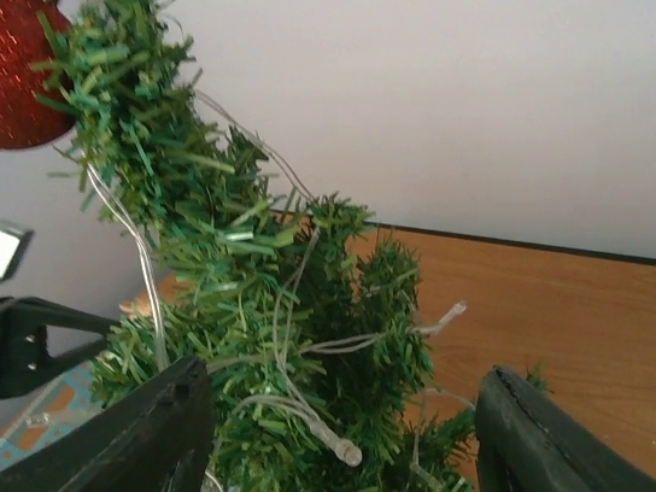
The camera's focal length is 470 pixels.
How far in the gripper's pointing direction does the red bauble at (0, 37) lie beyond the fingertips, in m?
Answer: approximately 0.065m
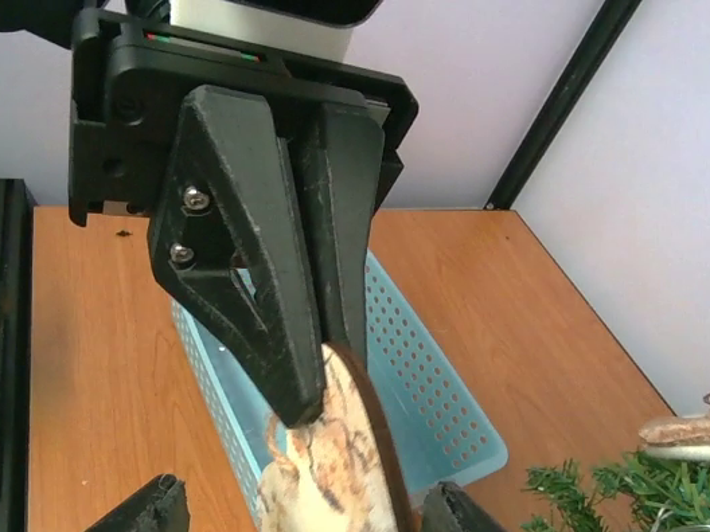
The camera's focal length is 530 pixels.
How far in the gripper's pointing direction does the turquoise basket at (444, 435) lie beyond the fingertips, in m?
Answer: approximately 0.320m
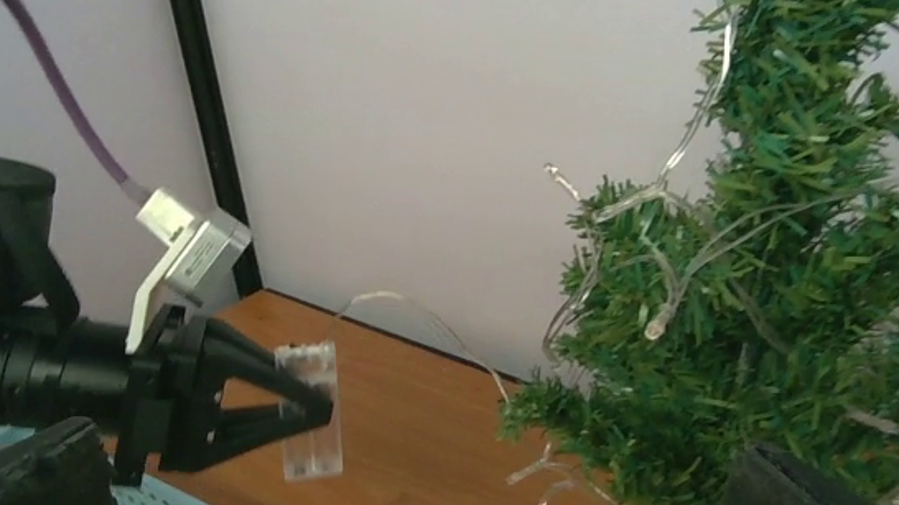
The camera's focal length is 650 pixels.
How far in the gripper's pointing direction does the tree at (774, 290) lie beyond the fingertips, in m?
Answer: approximately 0.146m
